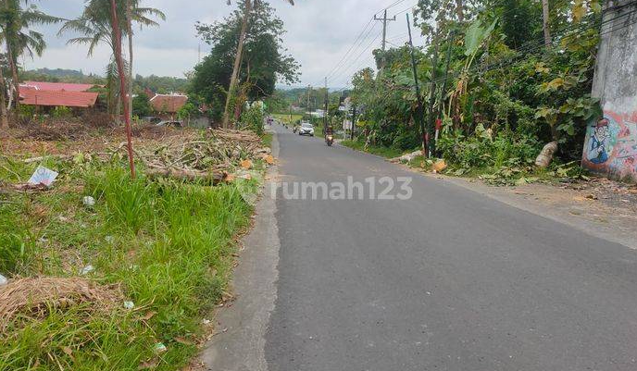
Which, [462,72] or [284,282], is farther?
[462,72]

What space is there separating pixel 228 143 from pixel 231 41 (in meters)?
24.2

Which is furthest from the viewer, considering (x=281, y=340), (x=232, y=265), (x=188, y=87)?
(x=188, y=87)

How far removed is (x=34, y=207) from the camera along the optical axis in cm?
547

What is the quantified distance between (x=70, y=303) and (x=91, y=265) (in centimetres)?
123

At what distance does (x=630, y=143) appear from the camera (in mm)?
10208

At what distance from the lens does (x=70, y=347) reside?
2.75 metres

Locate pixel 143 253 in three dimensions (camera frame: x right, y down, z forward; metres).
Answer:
(-1.82, 0.70, 4.54)

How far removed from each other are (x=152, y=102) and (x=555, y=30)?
1836 inches

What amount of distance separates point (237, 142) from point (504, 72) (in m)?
9.76

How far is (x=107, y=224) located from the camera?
17.7ft

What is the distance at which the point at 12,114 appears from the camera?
24.4 metres

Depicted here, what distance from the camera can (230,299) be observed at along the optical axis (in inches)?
159

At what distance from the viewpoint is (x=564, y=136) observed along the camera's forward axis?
12.4 metres

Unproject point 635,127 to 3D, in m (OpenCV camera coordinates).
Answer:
(7.44, -1.37, 10.08)

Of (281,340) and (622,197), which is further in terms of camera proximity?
(622,197)

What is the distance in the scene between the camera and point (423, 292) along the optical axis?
13.3 feet

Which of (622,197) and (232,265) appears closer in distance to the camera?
(232,265)

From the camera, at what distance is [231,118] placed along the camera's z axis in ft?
101

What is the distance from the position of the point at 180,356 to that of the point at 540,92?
1248 centimetres

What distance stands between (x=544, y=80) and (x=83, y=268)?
527 inches

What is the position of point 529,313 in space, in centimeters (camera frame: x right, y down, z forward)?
(177, 107, 361)

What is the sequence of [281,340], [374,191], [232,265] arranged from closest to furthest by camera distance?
[281,340], [232,265], [374,191]
